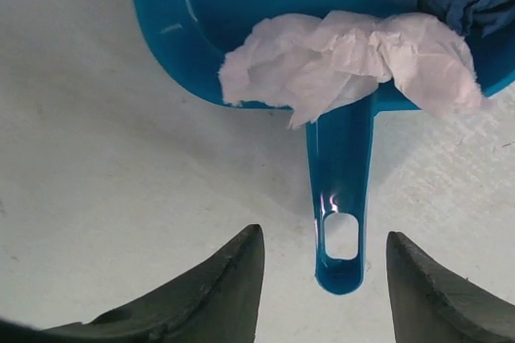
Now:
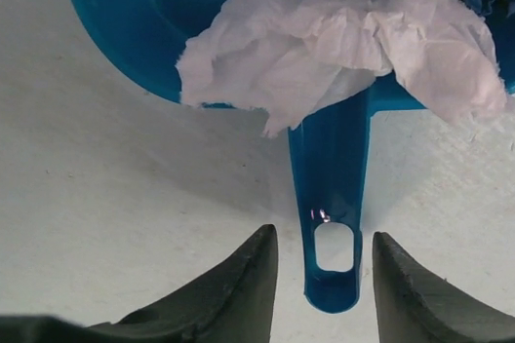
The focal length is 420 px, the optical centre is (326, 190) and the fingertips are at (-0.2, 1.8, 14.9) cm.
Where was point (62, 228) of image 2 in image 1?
[97, 224]
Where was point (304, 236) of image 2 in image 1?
[316, 225]
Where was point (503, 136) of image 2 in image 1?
[486, 140]
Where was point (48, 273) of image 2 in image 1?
[77, 267]
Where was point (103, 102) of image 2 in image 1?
[146, 109]
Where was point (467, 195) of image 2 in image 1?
[457, 192]
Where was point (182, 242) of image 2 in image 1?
[204, 237]
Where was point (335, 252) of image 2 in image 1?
[342, 243]
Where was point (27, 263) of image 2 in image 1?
[60, 258]
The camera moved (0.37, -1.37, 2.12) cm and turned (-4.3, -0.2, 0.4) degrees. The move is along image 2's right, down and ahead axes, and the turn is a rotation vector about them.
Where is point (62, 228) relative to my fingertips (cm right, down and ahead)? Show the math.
In image 1: (97, 224)
Lens distortion: small
Without the rotation = (97, 224) rotated by (4.3, 0.2, -0.4) degrees = (100, 194)
Disparity in x = 100 − 62 = 38 px
Pixels from centre = 100 − 326 = -226 px
Depth = (focal length × move right − pixels from centre × move ahead) / disparity = (420 × 0.37 − (-226) × 2.12) / 38 = (155.4 − (-479.12)) / 38 = 634.52 / 38 = 16.7 cm
Right of the camera = (x − centre x) × depth / focal length = (62 − 326) × 16.7 / 420 = -10.5 cm
Down from the camera = (y − centre y) × depth / focal length = (228 − 190) × 16.7 / 420 = 1.5 cm
From the fingertips = (right, down, depth) − fingertips = (-10.5, 1.5, 16.7) − (-0.2, 1.8, 14.9) = (-10.3, -0.3, 1.8) cm
Would closing now pinch that exact spot? no
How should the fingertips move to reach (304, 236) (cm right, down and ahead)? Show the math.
In image 1: (316, 225)
Lens distortion: small
Without the rotation = (316, 225) rotated by (4.3, 0.2, -0.4) degrees = (318, 193)
Disparity in y = 193 − 236 = -43 px
Pixels from centre = 193 − 190 = 3 px
Depth = (focal length × move down − pixels from centre × move ahead) / disparity = (420 × (-1.37) − 3 × 2.12) / (-43) = (-575.4 − 6.36) / (-43) = -581.76 / (-43) = 13.5 cm
Right of the camera = (x − centre x) × depth / focal length = (304 − 326) × 13.5 / 420 = -0.7 cm
Down from the camera = (y − centre y) × depth / focal length = (236 − 190) × 13.5 / 420 = 1.5 cm
From the fingertips = (right, down, depth) − fingertips = (-0.7, 1.5, 13.5) − (-0.2, 1.8, 14.9) = (-0.5, -0.3, -1.4) cm
Would closing now pinch that exact spot? maybe
